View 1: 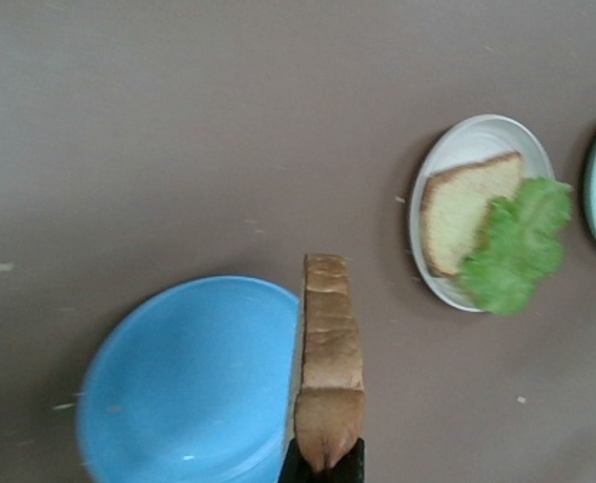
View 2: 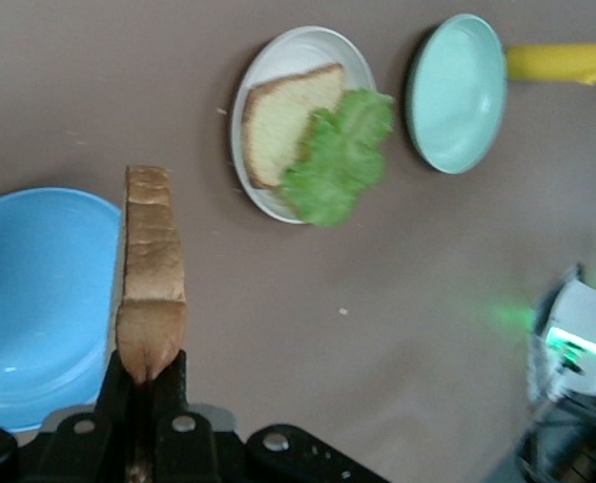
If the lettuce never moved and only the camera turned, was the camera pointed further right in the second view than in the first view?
Yes
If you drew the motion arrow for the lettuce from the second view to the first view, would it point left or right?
Right
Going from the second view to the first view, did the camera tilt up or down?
Up
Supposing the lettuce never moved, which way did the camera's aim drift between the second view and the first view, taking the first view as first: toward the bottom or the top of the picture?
The bottom
